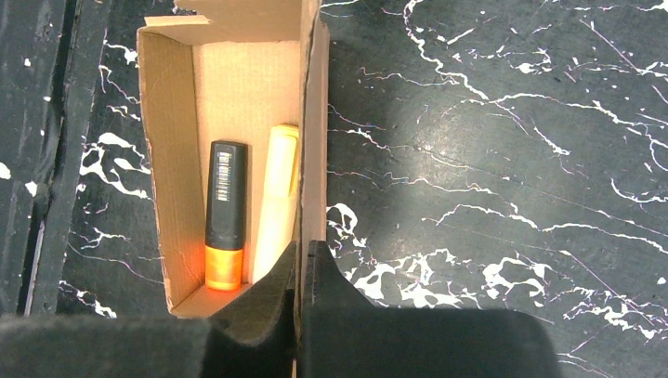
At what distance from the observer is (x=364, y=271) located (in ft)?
0.94

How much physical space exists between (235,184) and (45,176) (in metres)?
0.17

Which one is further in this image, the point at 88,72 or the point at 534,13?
the point at 88,72

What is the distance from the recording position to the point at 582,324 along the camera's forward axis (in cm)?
27.0

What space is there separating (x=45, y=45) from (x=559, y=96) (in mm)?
365

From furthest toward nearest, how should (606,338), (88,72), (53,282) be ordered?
(53,282) > (88,72) > (606,338)

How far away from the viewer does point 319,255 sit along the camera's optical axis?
0.12 meters

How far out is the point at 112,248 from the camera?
1.031 feet

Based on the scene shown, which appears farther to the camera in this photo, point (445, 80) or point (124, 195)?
point (124, 195)

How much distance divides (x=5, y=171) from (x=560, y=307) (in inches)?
17.15

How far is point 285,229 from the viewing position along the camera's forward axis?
0.27 meters

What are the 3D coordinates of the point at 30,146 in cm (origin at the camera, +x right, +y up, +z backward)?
(-24.3, 3.4, -31.6)

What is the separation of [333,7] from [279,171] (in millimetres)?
112

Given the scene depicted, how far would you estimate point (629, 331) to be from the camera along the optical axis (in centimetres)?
26.6

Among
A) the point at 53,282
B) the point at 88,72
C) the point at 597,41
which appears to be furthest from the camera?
the point at 53,282

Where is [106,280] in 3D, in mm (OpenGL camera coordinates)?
(-185, -74, -320)

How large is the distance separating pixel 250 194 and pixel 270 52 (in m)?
0.10

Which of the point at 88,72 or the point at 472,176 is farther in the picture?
the point at 88,72

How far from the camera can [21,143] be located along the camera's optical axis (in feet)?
1.04

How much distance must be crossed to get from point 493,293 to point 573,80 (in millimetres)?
146

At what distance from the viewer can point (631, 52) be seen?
243 mm

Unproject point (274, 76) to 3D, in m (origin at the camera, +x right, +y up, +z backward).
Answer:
(-0.039, 0.073, -0.264)

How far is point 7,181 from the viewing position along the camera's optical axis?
32.3 cm
